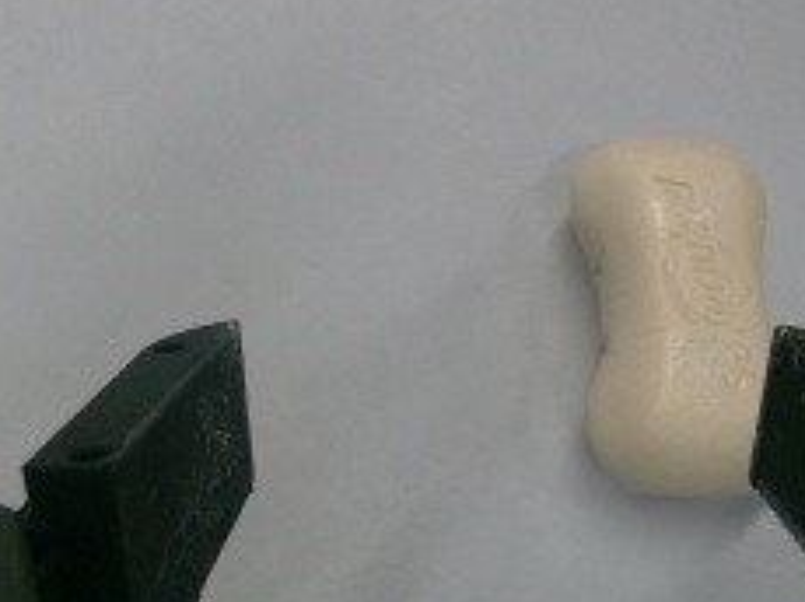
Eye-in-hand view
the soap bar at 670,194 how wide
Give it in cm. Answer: 3.7 cm
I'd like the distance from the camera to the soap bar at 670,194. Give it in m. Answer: 0.183 m
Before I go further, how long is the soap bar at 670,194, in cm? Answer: 8.7 cm
